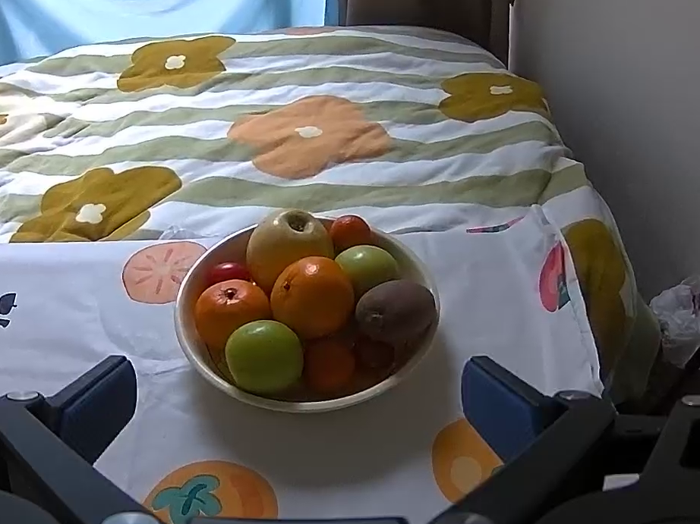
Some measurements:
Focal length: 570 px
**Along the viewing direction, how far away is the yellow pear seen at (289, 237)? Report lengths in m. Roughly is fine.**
The distance from the camera to the yellow pear seen at (289, 237) is 0.44 m.

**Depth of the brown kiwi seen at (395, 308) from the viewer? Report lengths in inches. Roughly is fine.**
The brown kiwi seen at (395, 308) sits 15 in from the camera.

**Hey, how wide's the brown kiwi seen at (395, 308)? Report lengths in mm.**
A gripper closing on the brown kiwi seen at (395, 308) needs an opening of about 53 mm.

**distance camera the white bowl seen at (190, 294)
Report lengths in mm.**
Relative to the camera, the white bowl seen at (190, 294) sits at a depth of 441 mm.

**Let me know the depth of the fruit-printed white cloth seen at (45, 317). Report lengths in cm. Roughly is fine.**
The fruit-printed white cloth seen at (45, 317) is at a depth of 47 cm.

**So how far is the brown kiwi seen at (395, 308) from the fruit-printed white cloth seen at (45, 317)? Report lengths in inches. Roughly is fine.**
The segment joining the brown kiwi seen at (395, 308) and the fruit-printed white cloth seen at (45, 317) has a length of 12 in.

